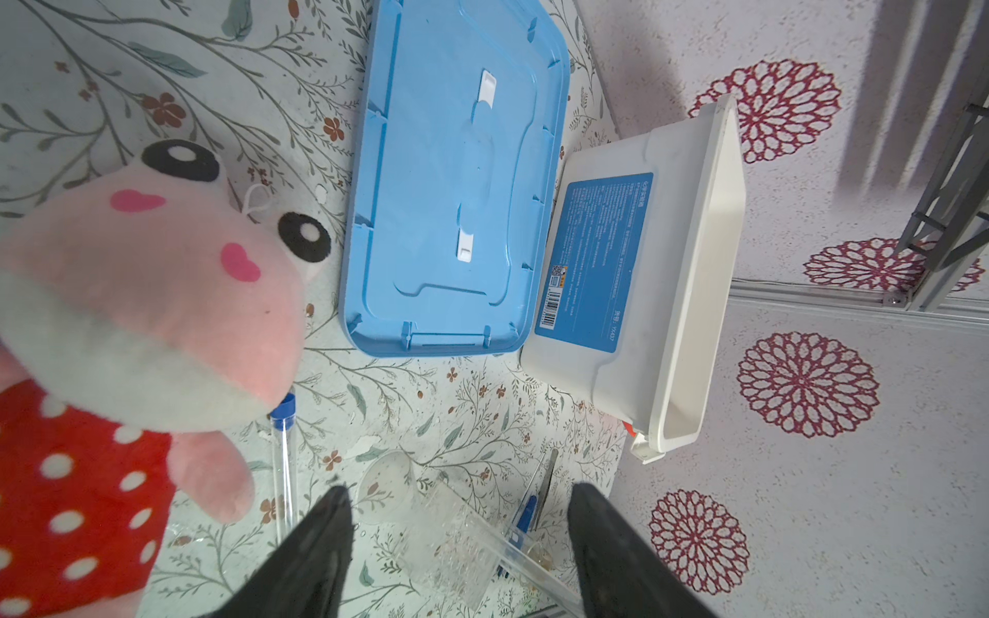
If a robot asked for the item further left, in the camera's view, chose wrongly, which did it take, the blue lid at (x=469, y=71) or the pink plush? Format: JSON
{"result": "the blue lid"}
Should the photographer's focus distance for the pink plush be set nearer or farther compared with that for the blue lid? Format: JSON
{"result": "nearer"}
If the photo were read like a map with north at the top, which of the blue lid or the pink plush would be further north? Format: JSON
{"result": "the blue lid"}
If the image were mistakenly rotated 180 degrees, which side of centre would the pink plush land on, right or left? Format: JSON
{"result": "right"}
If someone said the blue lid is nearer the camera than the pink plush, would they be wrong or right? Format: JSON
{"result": "wrong"}
